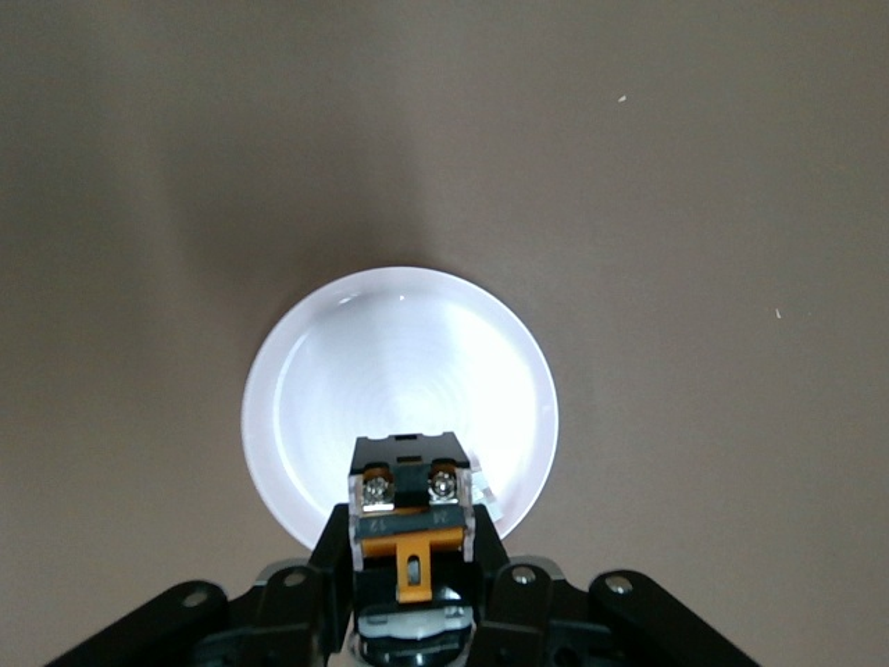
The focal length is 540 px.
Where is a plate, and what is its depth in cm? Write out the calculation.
Location: (404, 361)
Endpoints: (242, 412), (555, 396)
Span in the image = √((555 − 242)² + (412 − 396)²) = 313 px
True span ≈ 18.5 cm
Depth = focal length × true span / span in the image = 540 × 18.5 / 313 = 31.9 cm
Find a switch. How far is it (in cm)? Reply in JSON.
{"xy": [410, 506], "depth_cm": 13.4}
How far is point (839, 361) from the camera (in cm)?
34.4
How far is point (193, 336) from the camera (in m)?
0.320
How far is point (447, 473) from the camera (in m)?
0.139
